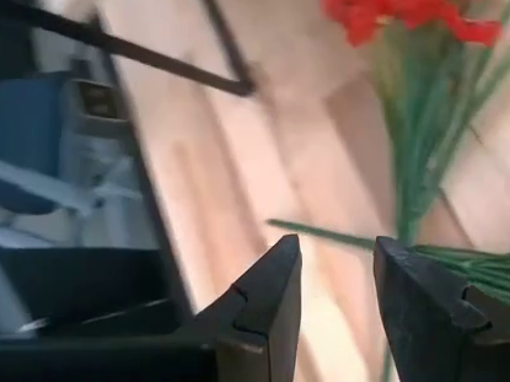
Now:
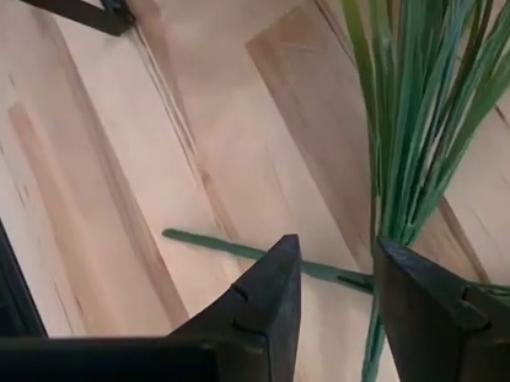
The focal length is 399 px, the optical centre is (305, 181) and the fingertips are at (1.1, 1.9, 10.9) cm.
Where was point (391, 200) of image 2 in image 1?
[405, 193]
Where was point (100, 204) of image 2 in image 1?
[227, 206]
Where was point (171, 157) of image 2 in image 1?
[274, 172]
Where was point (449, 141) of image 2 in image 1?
[441, 153]
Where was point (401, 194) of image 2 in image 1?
[411, 189]
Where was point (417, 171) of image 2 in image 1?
[420, 173]
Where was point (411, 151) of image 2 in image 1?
[415, 160]
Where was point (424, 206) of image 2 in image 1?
[427, 197]
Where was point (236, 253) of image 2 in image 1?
[313, 233]
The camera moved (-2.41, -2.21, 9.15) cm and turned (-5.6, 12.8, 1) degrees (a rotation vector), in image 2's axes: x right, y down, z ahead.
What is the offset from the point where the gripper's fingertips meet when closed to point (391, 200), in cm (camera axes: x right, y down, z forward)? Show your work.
In image 1: (405, 193)
Lens distortion: small
With the camera's turn undone = (405, 193) rotated by (5.6, -12.8, -1) degrees = (314, 153)
Shift in x = 314 - 391 = -77 px
Pixels from centre = 314 - 305 = 9 px
Depth = (focal length * move right - pixels from centre * move ahead) / shift = (399 * (-2.41) - 9 * 9.15) / (-77) = (-961.59 - 82.35) / (-77) = -1043.94 / (-77) = 13.6 cm
Right of the camera = (x - centre x) * depth / focal length = (391 - 305) * 13.6 / 399 = 2.9 cm
Down from the camera = (y - centre y) * depth / focal length = (200 - 181) * 13.6 / 399 = 0.6 cm
From the fingertips = (right, down, depth) - fingertips = (2.9, 0.6, 13.6) - (1.1, 1.9, 10.9) = (1.8, -1.3, 2.7) cm
Between the fingers? no
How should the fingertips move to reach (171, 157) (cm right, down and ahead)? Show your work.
In image 1: (274, 172)
Lens distortion: small
With the camera's turn undone = (274, 172) rotated by (5.6, -12.8, -1) degrees = (180, 133)
Shift in y = 133 - 157 = -24 px
Pixels from centre = 133 - 181 = -48 px
Depth = (focal length * move down - pixels from centre * move ahead) / shift = (399 * (-2.21) - (-48) * 9.15) / (-24) = (-881.79 - (-439.2)) / (-24) = -442.59 / (-24) = 18.4 cm
Right of the camera = (x - centre x) * depth / focal length = (171 - 305) * 18.4 / 399 = -6.2 cm
Down from the camera = (y - centre y) * depth / focal length = (157 - 181) * 18.4 / 399 = -1.1 cm
From the fingertips = (right, down, depth) - fingertips = (-6.2, -1.1, 18.4) - (1.1, 1.9, 10.9) = (-7.3, -3.0, 7.5) cm
Between the fingers? no
